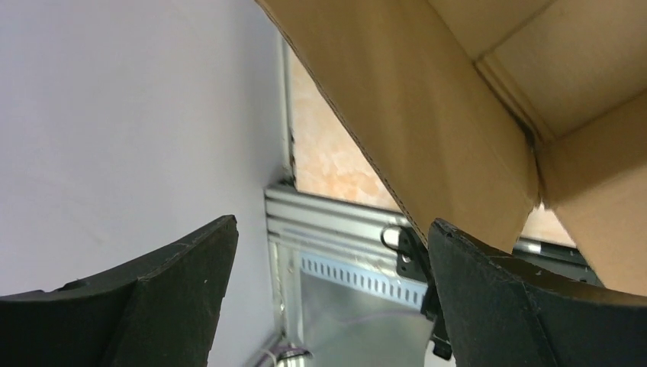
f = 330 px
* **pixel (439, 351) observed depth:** 251 millimeters
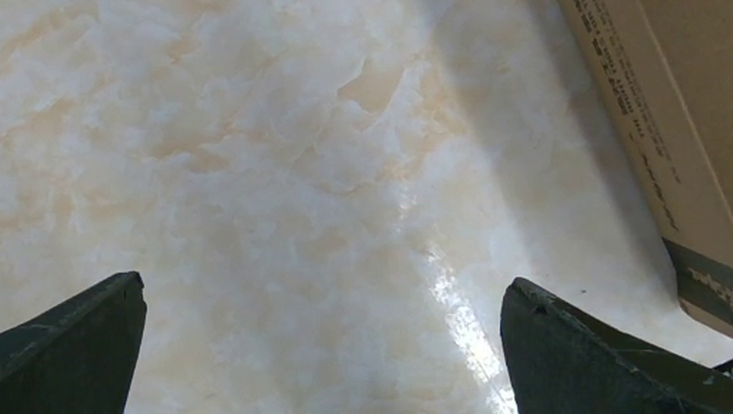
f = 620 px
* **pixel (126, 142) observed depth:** 382 millimeters
